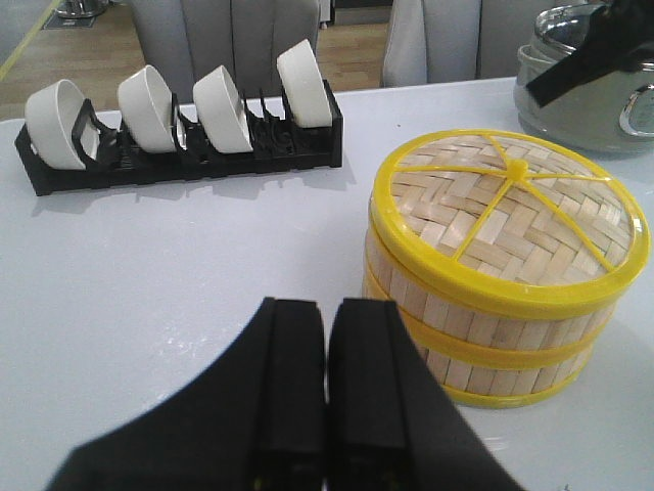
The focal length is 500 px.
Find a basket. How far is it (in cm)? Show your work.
Location: (507, 246)
Endpoints: (373, 191), (602, 328)
Size in pixels = sqrt((602 - 373)**2 + (328 - 191)**2) = 267 px
Real size ~ 20.3 cm
Distance = focal length * real size / size in pixels = 500 * 20.3 / 267 = 38.0 cm
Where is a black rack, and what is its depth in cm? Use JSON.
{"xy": [284, 147], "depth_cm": 70.8}
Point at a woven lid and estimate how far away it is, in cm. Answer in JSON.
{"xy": [514, 227], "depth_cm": 38.1}
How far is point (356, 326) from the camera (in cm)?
9.9
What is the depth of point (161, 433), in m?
0.067
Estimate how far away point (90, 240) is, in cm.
58.6
